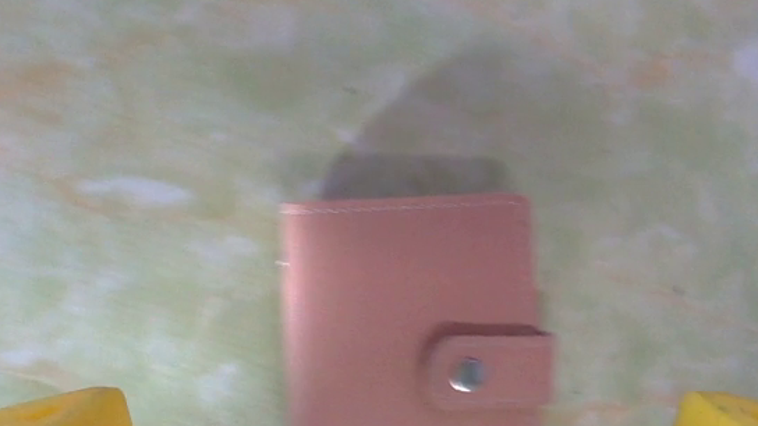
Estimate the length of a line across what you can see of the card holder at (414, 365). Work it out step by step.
Physical span ≈ 8.0 cm
Opposite edges: (285, 376), (553, 366)
Span in the image = sqrt((553 - 285)^2 + (376 - 366)^2) = 268 px
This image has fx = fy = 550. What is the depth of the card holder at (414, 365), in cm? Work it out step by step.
Depth = focal length * physical span / span in the image = 550 * 8.0 / 268 = 16.4 cm
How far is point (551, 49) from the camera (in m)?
0.185
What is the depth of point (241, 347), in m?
0.167
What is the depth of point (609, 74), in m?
0.190
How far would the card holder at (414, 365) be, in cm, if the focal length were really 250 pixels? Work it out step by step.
Depth = focal length * physical span / span in the image = 250 * 8.0 / 268 = 7.5 cm
